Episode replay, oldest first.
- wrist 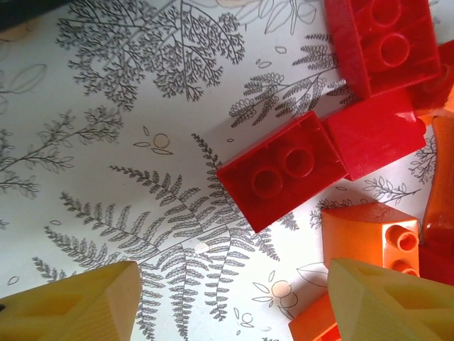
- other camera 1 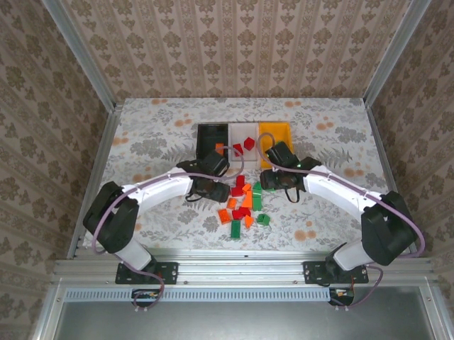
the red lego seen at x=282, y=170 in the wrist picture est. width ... 3.2 centimetres
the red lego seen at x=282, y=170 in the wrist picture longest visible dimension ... 4.7 centimetres
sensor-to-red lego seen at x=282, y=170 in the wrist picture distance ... 11.8 centimetres
